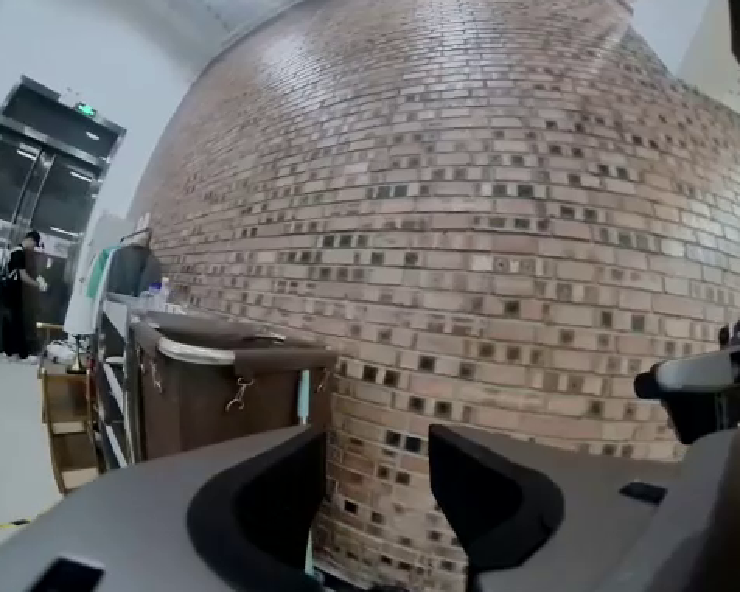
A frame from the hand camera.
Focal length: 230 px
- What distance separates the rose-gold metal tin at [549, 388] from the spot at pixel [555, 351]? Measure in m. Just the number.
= Not in the image
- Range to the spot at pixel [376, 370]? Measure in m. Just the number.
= 0.676
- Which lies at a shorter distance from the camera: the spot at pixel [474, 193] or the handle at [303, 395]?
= handle at [303, 395]
